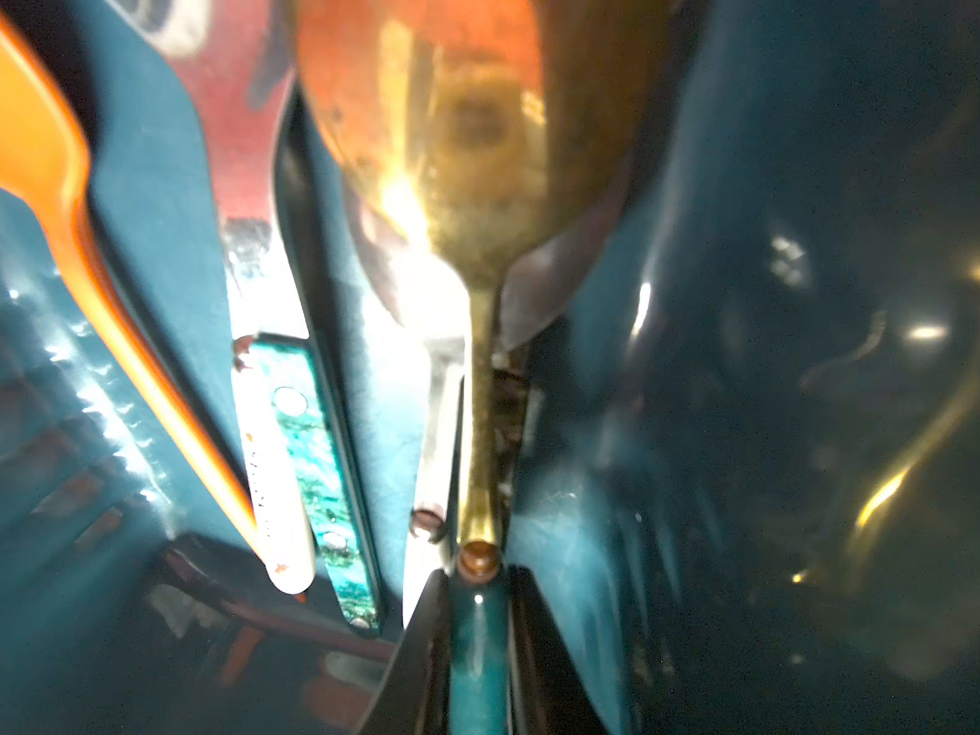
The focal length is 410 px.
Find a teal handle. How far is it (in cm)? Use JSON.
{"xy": [312, 432], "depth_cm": 8.8}
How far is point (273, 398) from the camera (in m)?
0.08
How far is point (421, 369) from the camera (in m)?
0.09
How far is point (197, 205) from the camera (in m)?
0.08
